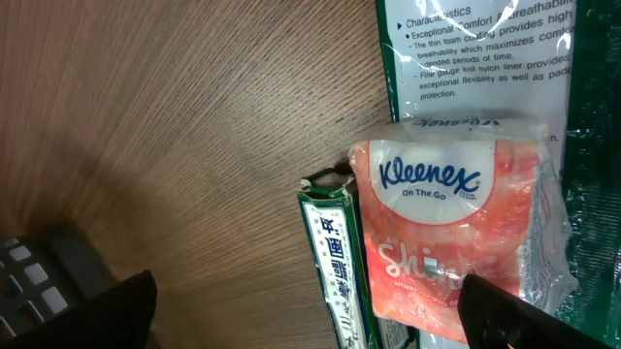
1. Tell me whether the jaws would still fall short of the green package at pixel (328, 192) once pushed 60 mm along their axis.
No
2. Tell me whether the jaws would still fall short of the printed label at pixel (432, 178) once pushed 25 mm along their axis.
No
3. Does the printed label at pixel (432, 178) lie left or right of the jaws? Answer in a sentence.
The side of the gripper that the printed label at pixel (432, 178) is on is the right.
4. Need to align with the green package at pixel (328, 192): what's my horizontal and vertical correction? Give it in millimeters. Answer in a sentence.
The gripper is lined up with the green package at pixel (328, 192) once it moves 8 mm to the right and 12 mm up.
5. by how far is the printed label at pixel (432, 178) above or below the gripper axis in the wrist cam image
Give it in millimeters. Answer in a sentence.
Aligning the fingers with the printed label at pixel (432, 178), as seen in the wrist camera, takes a vertical move of 32 mm up.
